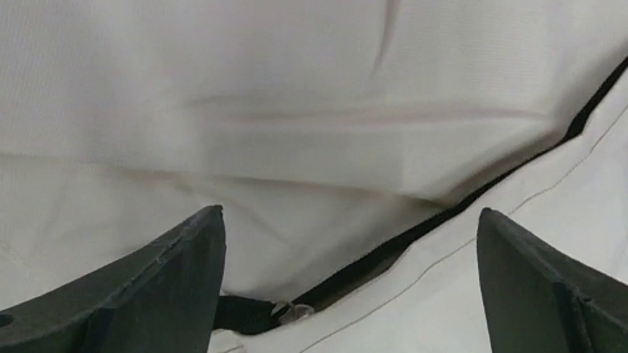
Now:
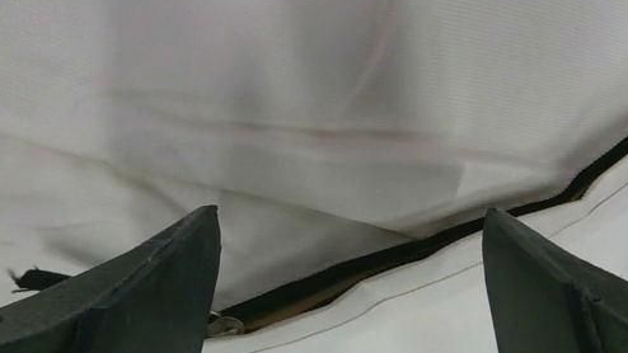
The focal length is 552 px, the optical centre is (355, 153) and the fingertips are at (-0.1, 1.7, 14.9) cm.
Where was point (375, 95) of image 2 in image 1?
[393, 69]
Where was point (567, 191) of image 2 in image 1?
[567, 135]
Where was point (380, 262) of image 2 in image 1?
[420, 231]
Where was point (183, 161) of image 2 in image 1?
[237, 158]
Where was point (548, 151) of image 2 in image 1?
[544, 102]
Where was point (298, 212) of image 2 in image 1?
[344, 193]
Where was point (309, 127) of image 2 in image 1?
[342, 107]
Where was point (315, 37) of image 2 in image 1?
[334, 27]
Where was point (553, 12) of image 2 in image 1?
out of view
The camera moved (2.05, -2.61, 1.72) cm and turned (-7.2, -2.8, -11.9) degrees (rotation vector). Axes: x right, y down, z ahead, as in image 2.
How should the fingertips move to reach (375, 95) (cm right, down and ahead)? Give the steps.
Match in image 1: (393, 69)
Lens distortion: small
With the camera's turn undone = (393, 69) rotated by (7.2, 2.8, 11.9) degrees = (446, 9)
Parallax in y = 9 - 95 = -86 px
Pixels from centre = 9 - 153 = -144 px
Depth = (focal length * move down - pixels from centre * move ahead) / parallax = (552 * (-2.61) - (-144) * 1.72) / (-86) = (-1440.72 - (-247.68)) / (-86) = -1193.04 / (-86) = 13.9 cm
Right of the camera = (x - centre x) * depth / focal length = (375 - 355) * 13.9 / 552 = 0.5 cm
Down from the camera = (y - centre y) * depth / focal length = (95 - 153) * 13.9 / 552 = -1.5 cm
From the fingertips = (right, down, depth) - fingertips = (0.5, -1.5, 13.9) - (-0.1, 1.7, 14.9) = (0.6, -3.2, -1.0) cm
Would the fingertips close on that exact spot? no
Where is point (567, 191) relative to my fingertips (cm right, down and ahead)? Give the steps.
Match in image 1: (567, 135)
Lens distortion: small
With the camera's turn undone = (567, 135) rotated by (7.2, 2.8, 11.9) degrees = (606, 113)
Parallax in y = 113 - 191 = -78 px
Pixels from centre = 113 - 153 = -40 px
Depth = (focal length * move down - pixels from centre * move ahead) / parallax = (552 * (-2.61) - (-40) * 1.72) / (-78) = (-1440.72 - (-68.8)) / (-78) = -1371.92 / (-78) = 17.6 cm
Right of the camera = (x - centre x) * depth / focal length = (567 - 355) * 17.6 / 552 = 6.8 cm
Down from the camera = (y - centre y) * depth / focal length = (191 - 153) * 17.6 / 552 = 1.2 cm
From the fingertips = (right, down, depth) - fingertips = (6.8, 1.2, 17.6) - (-0.1, 1.7, 14.9) = (6.9, -0.5, 2.7) cm
Would the fingertips close on that exact spot? no
